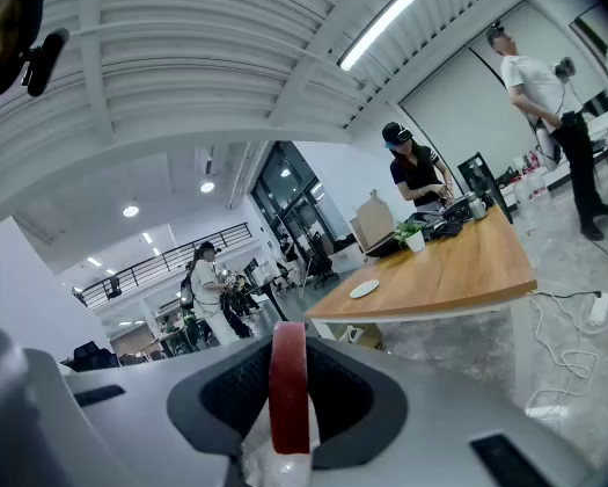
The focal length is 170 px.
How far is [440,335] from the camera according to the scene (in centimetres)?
112.6

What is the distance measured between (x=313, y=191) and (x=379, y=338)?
443.4cm

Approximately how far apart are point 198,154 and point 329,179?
4.162 meters

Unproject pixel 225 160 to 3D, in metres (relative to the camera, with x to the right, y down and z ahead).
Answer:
(-2.723, -2.966, 5.567)

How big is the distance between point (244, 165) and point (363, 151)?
13.228 ft

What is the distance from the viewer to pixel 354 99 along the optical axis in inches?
101.93

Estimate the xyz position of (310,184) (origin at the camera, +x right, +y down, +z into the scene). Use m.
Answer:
(0.214, -1.716, 5.056)

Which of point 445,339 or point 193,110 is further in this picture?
point 193,110

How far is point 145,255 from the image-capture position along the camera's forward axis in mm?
4981

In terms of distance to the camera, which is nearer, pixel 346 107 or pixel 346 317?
pixel 346 317

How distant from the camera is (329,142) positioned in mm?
3124

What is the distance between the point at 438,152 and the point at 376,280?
10.062ft

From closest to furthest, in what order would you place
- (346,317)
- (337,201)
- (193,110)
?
1. (346,317)
2. (193,110)
3. (337,201)

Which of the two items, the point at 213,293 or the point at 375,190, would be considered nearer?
the point at 213,293

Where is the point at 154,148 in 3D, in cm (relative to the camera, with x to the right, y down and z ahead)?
(-147.9, -99.1, 131.4)

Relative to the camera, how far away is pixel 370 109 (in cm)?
289.7

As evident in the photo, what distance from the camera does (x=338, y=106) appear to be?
2.596 meters

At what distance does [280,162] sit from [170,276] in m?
5.457

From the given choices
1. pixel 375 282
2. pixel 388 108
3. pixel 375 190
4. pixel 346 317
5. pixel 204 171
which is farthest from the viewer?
pixel 204 171

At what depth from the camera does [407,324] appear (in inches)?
59.64

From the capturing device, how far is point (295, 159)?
5119mm

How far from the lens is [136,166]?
3.555 m

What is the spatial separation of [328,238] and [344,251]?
100.7 centimetres
